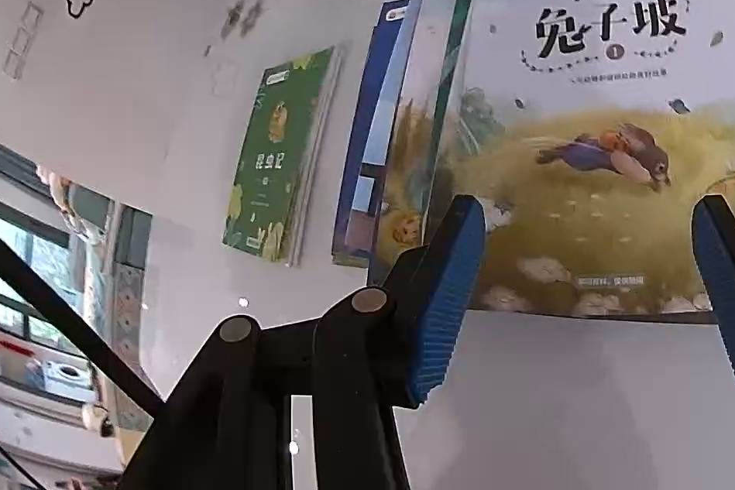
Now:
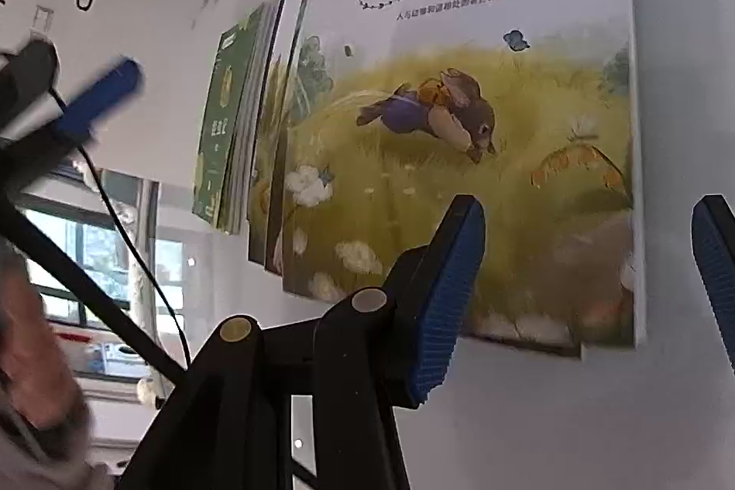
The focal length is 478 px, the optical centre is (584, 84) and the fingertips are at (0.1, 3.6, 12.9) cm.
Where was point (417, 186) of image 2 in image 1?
[604, 210]
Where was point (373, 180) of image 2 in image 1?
[559, 207]
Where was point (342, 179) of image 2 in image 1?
[524, 207]
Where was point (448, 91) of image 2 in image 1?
[626, 140]
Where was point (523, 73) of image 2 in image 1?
[688, 129]
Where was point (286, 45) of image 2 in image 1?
[423, 90]
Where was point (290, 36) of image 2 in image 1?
[431, 84]
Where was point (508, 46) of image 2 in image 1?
[673, 109]
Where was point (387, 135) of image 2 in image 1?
[571, 172]
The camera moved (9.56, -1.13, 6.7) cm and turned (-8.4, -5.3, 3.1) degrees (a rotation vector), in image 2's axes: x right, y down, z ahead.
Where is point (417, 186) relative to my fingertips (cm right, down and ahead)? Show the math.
In image 1: (604, 210)
Lens distortion: small
With the camera's turn undone = (604, 210) rotated by (8.4, 5.3, -3.1) degrees = (652, 136)
Shift in x = 652 - 417 = 235 px
Pixels from centre = 652 - 584 = 68 px
Depth = (focal length · move right - pixels from centre · move ahead) / shift = (478 · 9.56 - 68 · 6.7) / 235 = (4569.68 - 455.6) / 235 = 4114.08 / 235 = 17.5 cm
Right of the camera ≈ -6.5 cm
Down from the camera ≈ 3.9 cm
From the fingertips = (right, down, depth) - fingertips = (-6.5, 3.9, 17.5) - (0.1, 3.6, 12.9) = (-6.6, 0.3, 4.6) cm
Between the fingers? no
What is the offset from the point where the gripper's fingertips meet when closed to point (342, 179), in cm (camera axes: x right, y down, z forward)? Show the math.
In image 1: (524, 207)
Lens distortion: too large to triangulate
Depth ≈ 18.0 cm
Right of the camera ≈ -10.2 cm
Down from the camera ≈ 4.0 cm
From the fingertips = (right, down, depth) - fingertips = (-10.2, 4.0, 18.0) - (0.1, 3.6, 12.9) = (-10.3, 0.4, 5.1) cm
Between the fingers? no
